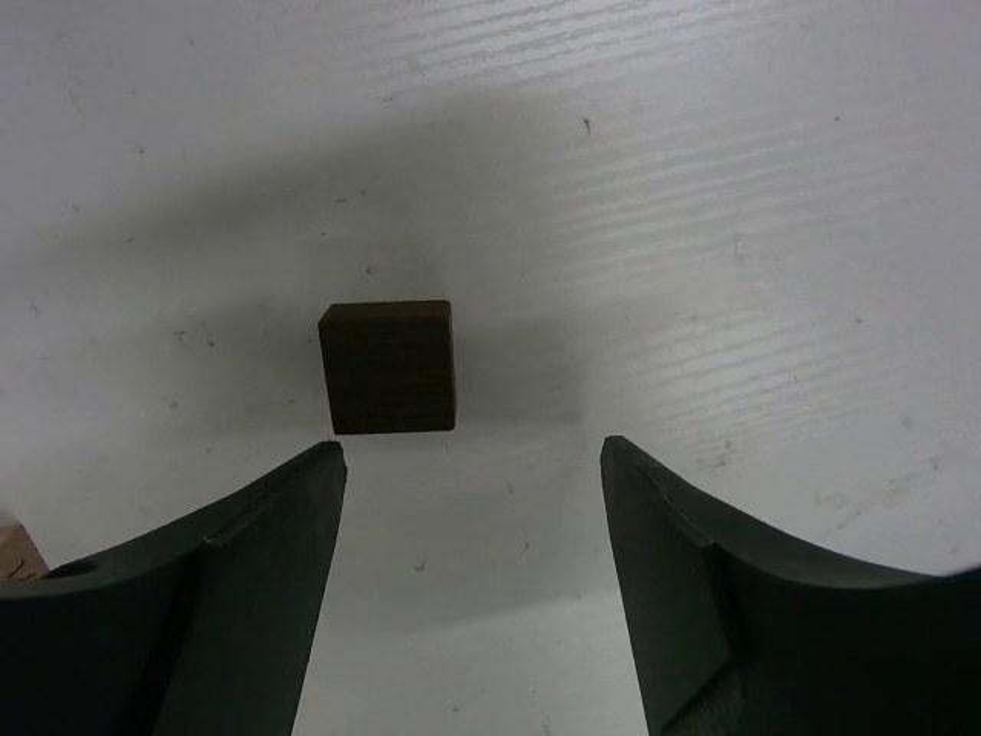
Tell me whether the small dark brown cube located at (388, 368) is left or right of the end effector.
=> Pretty sure it's left.
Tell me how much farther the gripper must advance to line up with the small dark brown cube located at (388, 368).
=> Looks like 1.0 centimetres.
